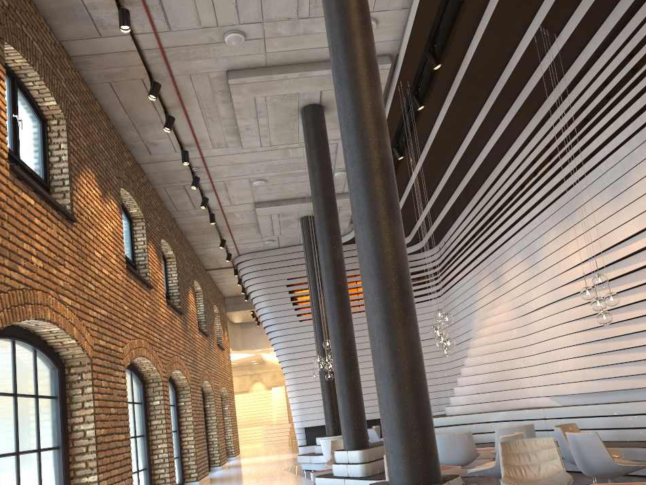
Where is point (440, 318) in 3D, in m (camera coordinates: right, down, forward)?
(1.64, 1.05, 8.25)

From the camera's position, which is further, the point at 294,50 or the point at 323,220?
the point at 323,220

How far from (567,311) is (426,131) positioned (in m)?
4.03

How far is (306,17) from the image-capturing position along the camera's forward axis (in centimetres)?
784

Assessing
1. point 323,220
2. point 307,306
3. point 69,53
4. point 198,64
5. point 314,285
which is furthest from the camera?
point 307,306

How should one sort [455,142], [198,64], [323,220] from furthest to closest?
[455,142] > [323,220] > [198,64]

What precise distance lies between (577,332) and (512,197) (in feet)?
10.1

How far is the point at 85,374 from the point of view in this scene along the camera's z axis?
6.96 metres

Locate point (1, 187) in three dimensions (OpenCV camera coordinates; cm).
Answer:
(-286, -48, 535)

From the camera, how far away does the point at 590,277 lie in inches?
328

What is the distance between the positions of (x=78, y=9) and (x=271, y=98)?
299 centimetres

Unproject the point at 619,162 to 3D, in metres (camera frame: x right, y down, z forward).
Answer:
(3.54, -0.94, 7.35)

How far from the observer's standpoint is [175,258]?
13801mm

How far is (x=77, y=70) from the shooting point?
8.20 metres

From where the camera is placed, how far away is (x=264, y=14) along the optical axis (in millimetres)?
7676

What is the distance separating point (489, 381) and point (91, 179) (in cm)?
775

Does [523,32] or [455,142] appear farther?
[455,142]

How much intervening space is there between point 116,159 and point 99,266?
2377mm

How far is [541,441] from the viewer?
6.00 metres

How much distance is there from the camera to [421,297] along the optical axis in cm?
1666

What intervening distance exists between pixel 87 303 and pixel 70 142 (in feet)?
6.55

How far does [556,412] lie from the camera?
9.21 m
